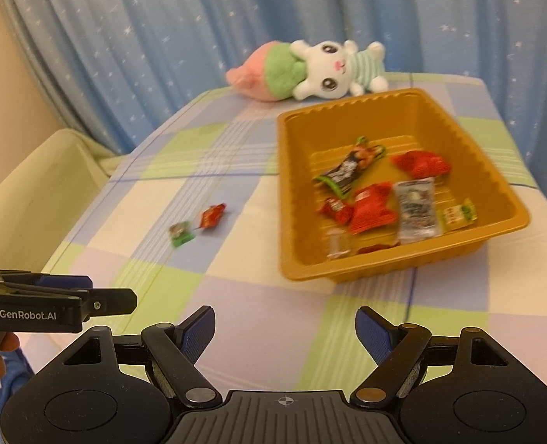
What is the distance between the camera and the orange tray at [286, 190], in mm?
275 millimetres
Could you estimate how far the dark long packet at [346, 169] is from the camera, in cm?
34 centimetres
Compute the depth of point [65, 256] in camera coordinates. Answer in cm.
46 centimetres
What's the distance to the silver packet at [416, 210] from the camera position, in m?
0.26 metres
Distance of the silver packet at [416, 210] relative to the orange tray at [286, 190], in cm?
13 centimetres
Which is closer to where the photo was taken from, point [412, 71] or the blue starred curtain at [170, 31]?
Point [412, 71]
